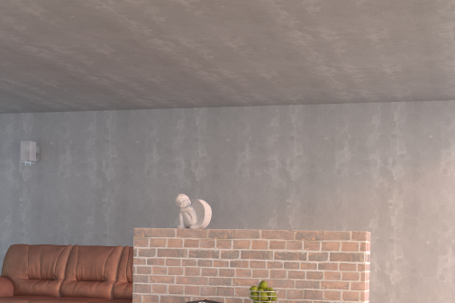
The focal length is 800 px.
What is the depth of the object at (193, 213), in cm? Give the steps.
Edges: (178, 211), (211, 211)
Actual size ~ 19.9 cm
Size in pixels = 211 - 178 = 33 px
Depth = focal length * actual size / size in pixels = 800 * 19.9 / 33 = 482.4 cm
